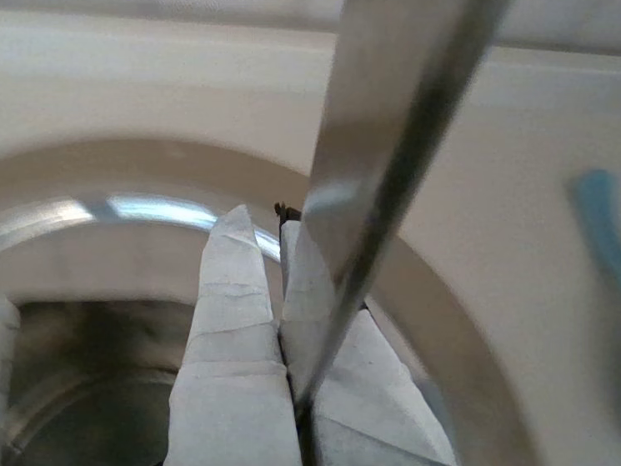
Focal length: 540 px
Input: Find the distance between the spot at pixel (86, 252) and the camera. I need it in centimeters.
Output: About 21.2 centimeters from the camera.
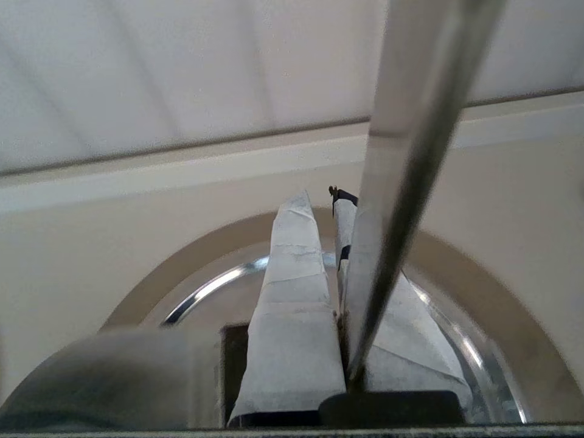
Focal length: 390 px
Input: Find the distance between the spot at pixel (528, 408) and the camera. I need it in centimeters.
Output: About 21.6 centimeters from the camera.
